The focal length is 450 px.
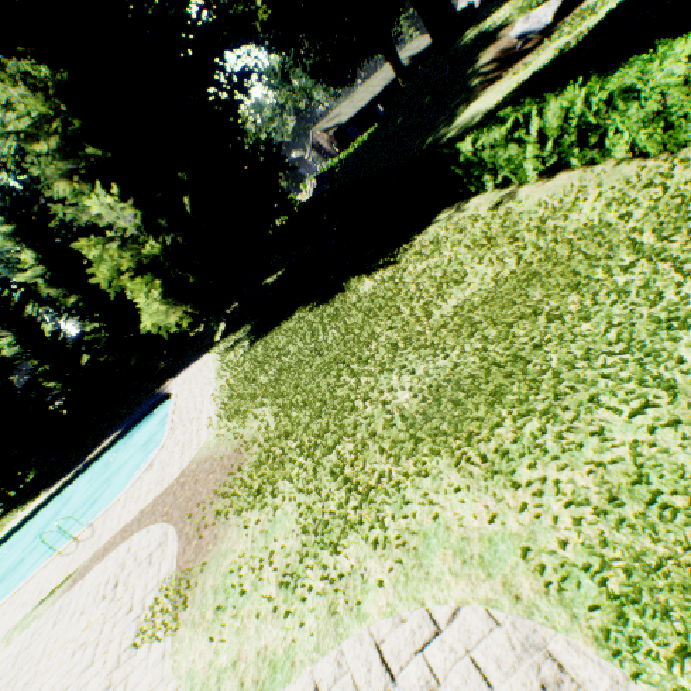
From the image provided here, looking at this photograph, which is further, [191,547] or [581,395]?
[191,547]

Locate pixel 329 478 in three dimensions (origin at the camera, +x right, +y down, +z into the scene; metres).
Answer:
(-0.31, 2.38, 7.93)

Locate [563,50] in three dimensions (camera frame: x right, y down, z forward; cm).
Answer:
(887, -1210, 1952)

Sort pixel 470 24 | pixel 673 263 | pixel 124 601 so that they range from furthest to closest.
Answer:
pixel 470 24
pixel 124 601
pixel 673 263

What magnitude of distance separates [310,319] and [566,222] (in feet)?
28.6

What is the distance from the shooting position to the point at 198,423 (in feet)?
51.2

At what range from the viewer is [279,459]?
9543 mm

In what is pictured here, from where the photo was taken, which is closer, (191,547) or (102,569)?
(191,547)

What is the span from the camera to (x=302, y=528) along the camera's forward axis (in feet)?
23.9

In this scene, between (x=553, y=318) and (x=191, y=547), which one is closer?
(x=553, y=318)

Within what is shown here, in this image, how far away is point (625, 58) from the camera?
48.5 ft

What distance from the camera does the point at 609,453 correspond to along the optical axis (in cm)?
501

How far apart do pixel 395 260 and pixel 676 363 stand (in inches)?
418

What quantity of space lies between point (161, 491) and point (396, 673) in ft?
33.5

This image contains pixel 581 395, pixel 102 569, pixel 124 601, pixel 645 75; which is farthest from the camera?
pixel 102 569

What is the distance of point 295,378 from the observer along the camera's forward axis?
12622 mm

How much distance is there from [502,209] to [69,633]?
48.6ft

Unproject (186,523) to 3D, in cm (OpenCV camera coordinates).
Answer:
(-370, 416, 1014)

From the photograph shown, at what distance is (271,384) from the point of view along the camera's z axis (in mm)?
13516

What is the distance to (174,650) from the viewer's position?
6.95 m

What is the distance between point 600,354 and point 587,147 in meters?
7.40

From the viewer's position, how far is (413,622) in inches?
191

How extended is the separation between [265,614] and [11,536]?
24855mm
